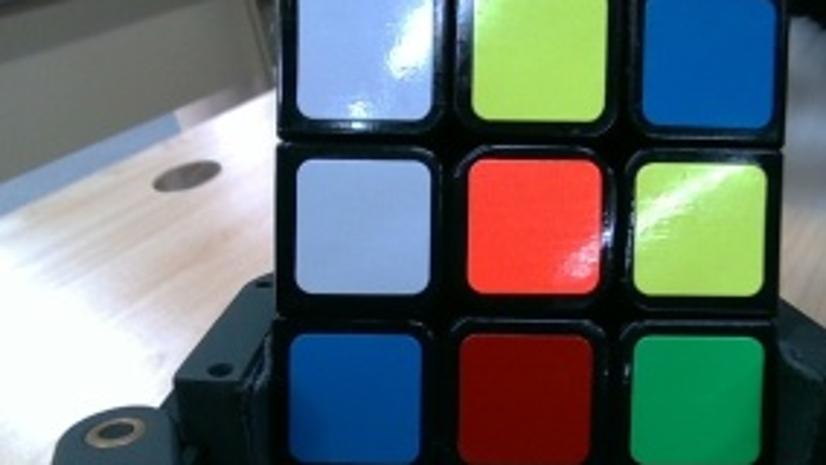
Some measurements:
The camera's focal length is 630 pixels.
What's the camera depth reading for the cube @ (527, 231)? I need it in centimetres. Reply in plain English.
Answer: About 7.3 cm from the camera.
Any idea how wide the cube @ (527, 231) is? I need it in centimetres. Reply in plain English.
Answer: I'd estimate 1.6 cm.
